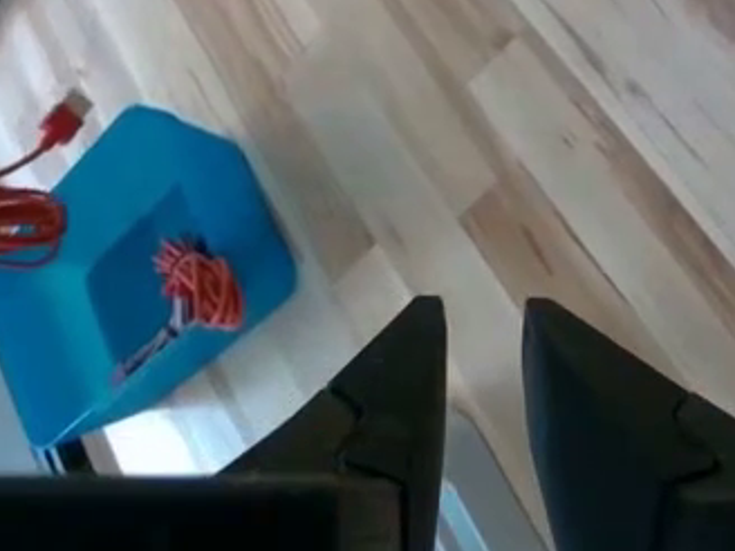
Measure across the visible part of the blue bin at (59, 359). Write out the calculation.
Physical size ≈ 19.8 cm
Edge pixels: (2, 371), (249, 170)
Size in pixels = √((249 - 2)² + (371 - 170)²) = 318 px
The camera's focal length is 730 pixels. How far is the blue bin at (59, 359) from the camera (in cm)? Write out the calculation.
Distance from the camera = focal length · physical size / size in pixels = 730 · 19.8 / 318 = 45.5 cm
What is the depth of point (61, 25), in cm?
54.0
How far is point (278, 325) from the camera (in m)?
0.423
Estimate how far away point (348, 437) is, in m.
0.065
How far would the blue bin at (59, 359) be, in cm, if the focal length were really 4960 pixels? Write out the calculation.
Distance from the camera = focal length · physical size / size in pixels = 4960 · 19.8 / 318 = 308.8 cm
